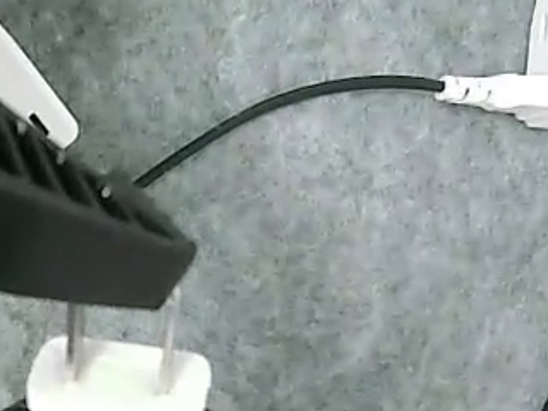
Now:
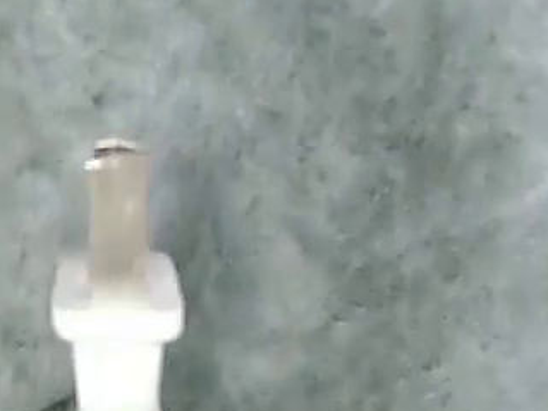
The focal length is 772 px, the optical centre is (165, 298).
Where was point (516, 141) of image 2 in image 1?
[346, 333]
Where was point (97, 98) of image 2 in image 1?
[126, 332]
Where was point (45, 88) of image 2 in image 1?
[101, 330]
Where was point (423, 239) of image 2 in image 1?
[303, 388]
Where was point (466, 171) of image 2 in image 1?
[321, 350]
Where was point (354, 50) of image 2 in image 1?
[252, 298]
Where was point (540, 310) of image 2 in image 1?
out of view
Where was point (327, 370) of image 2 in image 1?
out of view
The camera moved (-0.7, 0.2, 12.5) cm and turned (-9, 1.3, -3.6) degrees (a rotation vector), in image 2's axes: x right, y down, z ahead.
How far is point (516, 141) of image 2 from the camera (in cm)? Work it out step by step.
Match in image 1: (346, 333)
Lens distortion: small
With the camera's turn undone = (346, 333) rotated by (9, -1.3, 3.6) degrees = (330, 222)
Parallax in x = 330 - 516 = -186 px
Pixels from centre = 330 - 165 = 165 px
Depth = (focal length * move right - pixels from centre * move ahead) / parallax = (772 * (-0.7) - 165 * 12.5) / (-186) = (-540.4 - 2062.5) / (-186) = -2602.9 / (-186) = 14.0 cm
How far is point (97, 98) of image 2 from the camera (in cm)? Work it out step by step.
Match in image 1: (126, 332)
Lens distortion: small
With the camera's turn undone = (126, 332) rotated by (9, -1.3, 3.6) degrees = (110, 207)
Parallax in y = 207 - 98 = 109 px
Pixels from centre = 207 - 298 = -91 px
Depth = (focal length * move down - pixels from centre * move ahead) / parallax = (772 * 0.2 - (-91) * 12.5) / 109 = (154.4 - (-1137.5)) / 109 = 1291.9 / 109 = 11.9 cm
